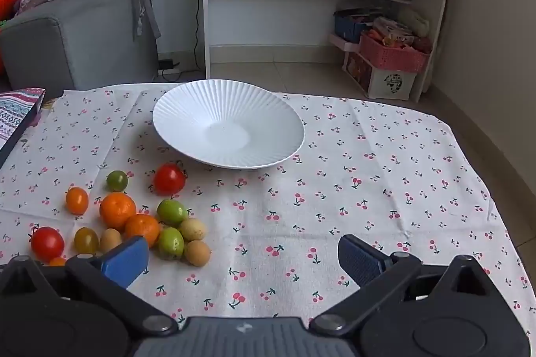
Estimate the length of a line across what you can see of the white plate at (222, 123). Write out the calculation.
Physical span ≈ 20.7 cm
Edge pixels: (154, 108), (303, 140)
Apparent span = √((303 - 154)² + (140 - 108)²) = 152 px
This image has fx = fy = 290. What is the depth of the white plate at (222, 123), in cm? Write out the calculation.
Depth = focal length · physical span / apparent span = 290 · 20.7 / 152 = 39.5 cm
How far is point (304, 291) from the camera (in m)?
0.258
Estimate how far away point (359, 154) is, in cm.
40.6
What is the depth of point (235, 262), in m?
0.286
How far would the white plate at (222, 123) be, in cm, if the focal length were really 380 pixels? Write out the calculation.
Depth = focal length · physical span / apparent span = 380 · 20.7 / 152 = 51.8 cm
